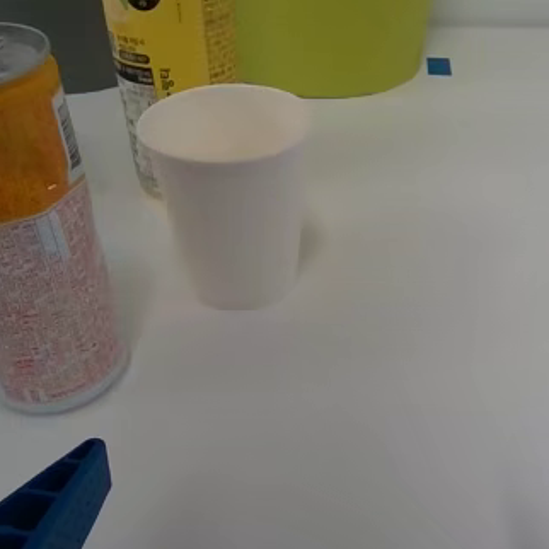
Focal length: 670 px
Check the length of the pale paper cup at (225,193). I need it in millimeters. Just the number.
101
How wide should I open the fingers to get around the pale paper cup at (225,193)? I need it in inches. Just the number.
2.3
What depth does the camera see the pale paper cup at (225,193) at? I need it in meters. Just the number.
0.255
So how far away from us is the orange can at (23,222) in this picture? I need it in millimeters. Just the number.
205
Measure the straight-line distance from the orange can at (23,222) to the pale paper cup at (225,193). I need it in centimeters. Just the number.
7.4
